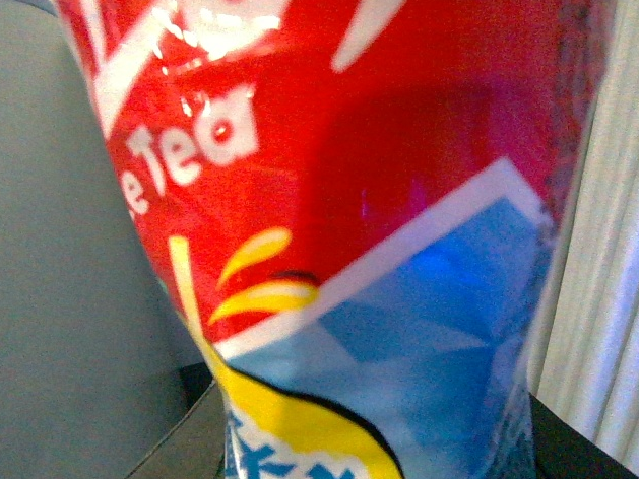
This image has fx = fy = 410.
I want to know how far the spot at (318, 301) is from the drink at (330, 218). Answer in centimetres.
1.2 centimetres
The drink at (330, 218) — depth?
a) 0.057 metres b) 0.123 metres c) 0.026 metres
a) 0.057 metres
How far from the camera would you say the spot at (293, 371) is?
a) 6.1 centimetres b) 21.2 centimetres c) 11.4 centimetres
a) 6.1 centimetres
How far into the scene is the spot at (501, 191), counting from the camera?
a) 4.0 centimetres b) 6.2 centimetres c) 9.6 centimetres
b) 6.2 centimetres
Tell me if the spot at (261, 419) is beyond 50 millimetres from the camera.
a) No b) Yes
b) Yes
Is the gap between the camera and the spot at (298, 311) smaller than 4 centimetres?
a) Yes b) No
b) No
